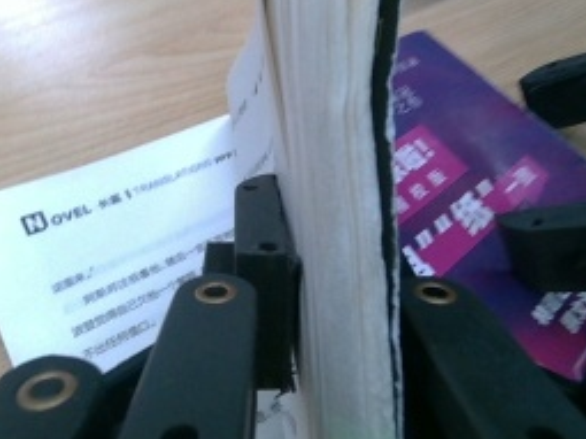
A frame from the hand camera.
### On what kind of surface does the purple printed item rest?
The purple printed item rests on a light wooden surface.

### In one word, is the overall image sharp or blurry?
Blurry

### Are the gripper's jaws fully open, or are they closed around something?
The gripper's jaws appear to be closed around a thick stack of bound pages.

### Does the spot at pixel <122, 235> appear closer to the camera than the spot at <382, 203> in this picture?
no

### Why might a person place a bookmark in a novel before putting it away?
A bookmark allows the reader to return easily to the place where reading stopped.

